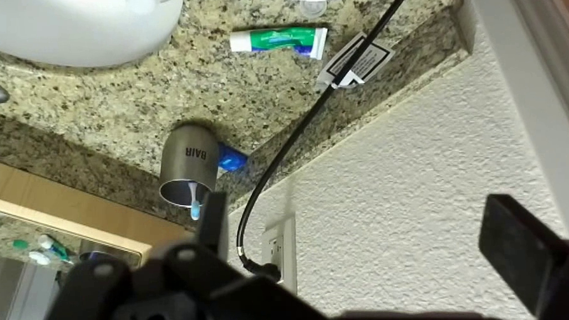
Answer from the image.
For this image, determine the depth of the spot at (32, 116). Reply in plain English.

The spot at (32, 116) sits 27.7 inches from the camera.

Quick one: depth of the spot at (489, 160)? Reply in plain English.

The estimated depth of the spot at (489, 160) from the camera is 17.7 inches.

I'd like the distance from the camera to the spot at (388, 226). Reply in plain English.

In camera coordinates, the spot at (388, 226) has a depth of 20.4 inches.

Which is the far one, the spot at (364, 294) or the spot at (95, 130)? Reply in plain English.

Checking the spot at (364, 294) against the spot at (95, 130), the farther from the camera turns out to be the spot at (95, 130).

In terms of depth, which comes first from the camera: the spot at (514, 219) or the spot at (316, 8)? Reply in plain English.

The spot at (514, 219) and the spot at (316, 8) differ in depth, and the closer of them is the spot at (514, 219).

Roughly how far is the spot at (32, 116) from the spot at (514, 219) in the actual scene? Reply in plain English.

The direct distance between the spot at (32, 116) and the spot at (514, 219) works out to 28.6 inches.

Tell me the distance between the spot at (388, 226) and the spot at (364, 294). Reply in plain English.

The direct distance between the spot at (388, 226) and the spot at (364, 294) works out to 3.1 inches.

